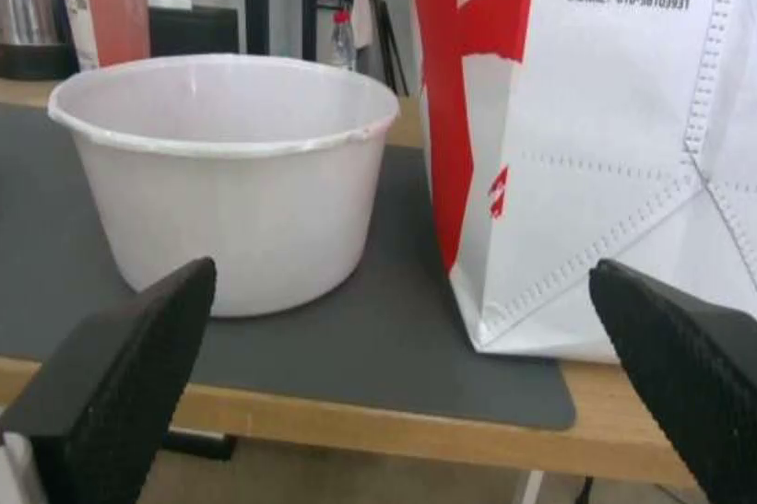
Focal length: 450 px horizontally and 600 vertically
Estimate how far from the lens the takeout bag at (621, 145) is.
271 mm
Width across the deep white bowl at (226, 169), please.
198 mm
